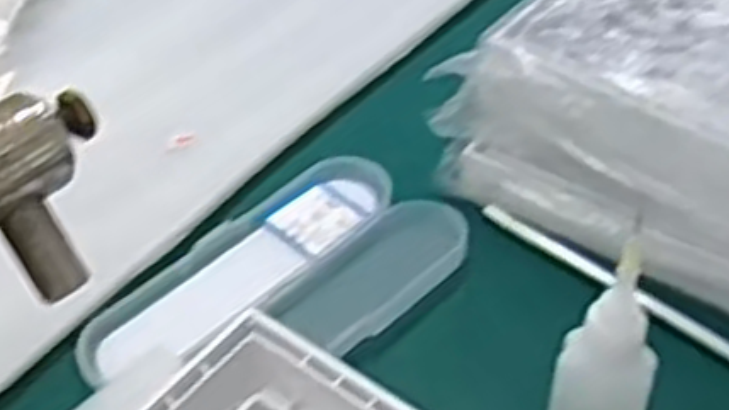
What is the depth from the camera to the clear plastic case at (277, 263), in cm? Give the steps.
Edge pixels: (84, 379), (390, 180)
Real size parallel to the image plane ≈ 16.6 cm
Apparent size = sqrt((390 - 84)^2 + (379 - 180)^2) = 365 px
Focal length ≈ 1150 px
Distance = focal length * real size / apparent size = 1150 * 16.6 / 365 = 52.3 cm
